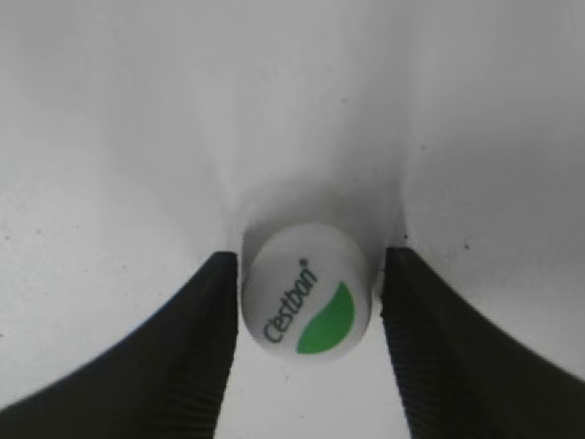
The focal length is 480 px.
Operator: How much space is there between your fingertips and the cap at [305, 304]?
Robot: 1.5 centimeters.
